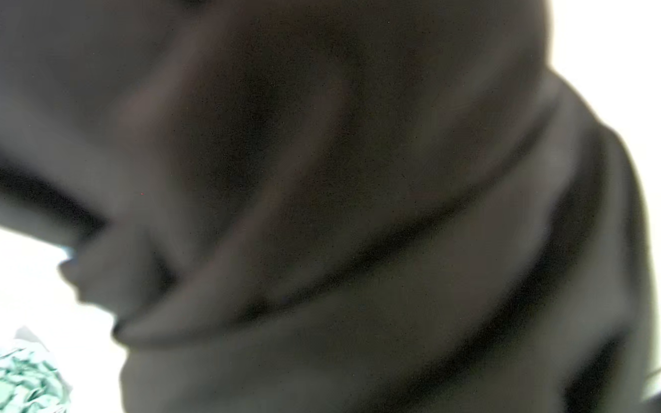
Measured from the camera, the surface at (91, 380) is 33 centimetres away.
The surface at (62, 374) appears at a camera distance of 34 centimetres.
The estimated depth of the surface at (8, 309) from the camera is 35 centimetres.
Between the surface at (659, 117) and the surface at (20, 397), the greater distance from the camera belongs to the surface at (20, 397).
